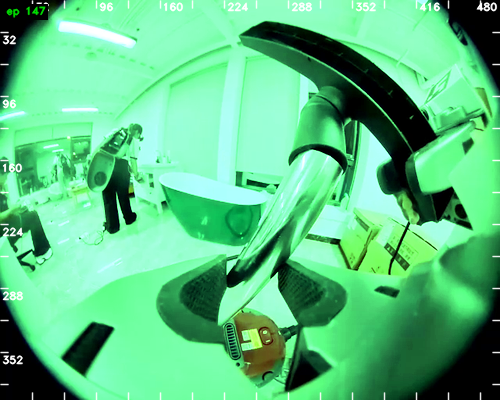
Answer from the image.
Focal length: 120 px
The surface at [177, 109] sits 1.7 meters from the camera.
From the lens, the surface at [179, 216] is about 1.1 meters away.
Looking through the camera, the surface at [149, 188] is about 1.6 meters away.
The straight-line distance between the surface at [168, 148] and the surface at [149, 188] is 1.0 meters.
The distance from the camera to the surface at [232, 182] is 1.7 meters.
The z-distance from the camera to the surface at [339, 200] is 1.5 meters.
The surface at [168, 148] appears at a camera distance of 2.0 meters.
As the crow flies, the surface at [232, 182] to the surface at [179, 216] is 0.9 meters.
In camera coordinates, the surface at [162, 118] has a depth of 1.8 meters.
